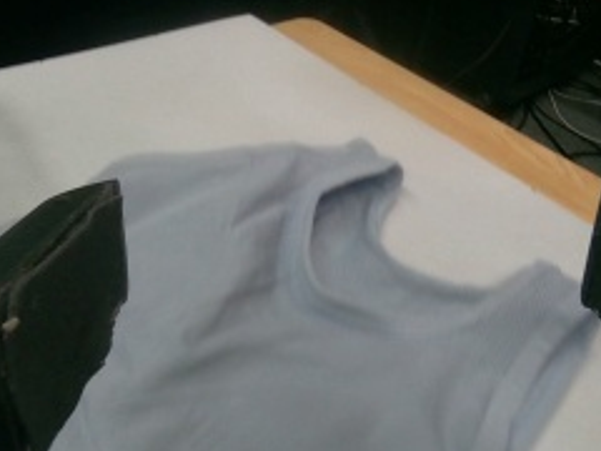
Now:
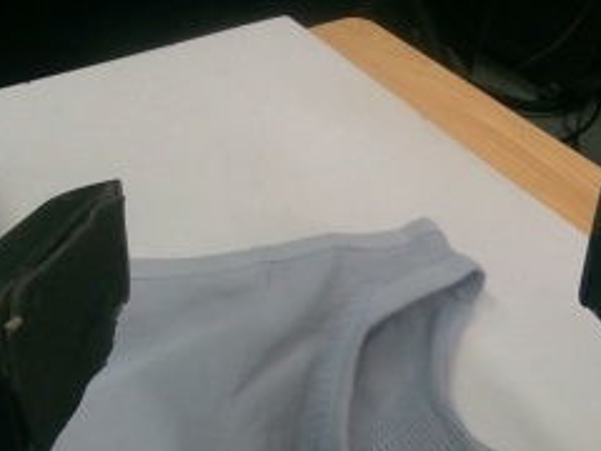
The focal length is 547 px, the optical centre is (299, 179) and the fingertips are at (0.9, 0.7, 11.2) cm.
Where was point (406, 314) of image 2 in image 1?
[348, 200]
